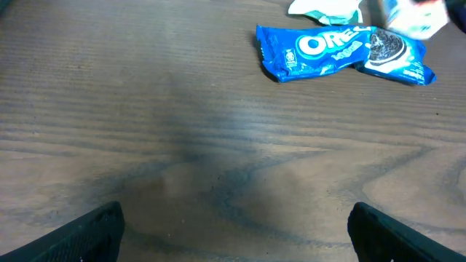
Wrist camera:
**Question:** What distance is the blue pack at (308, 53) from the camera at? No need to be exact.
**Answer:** 217 mm

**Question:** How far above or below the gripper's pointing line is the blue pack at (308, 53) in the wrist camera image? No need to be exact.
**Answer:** 41 mm up

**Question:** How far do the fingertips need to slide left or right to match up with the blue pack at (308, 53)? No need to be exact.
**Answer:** 68 mm to the right

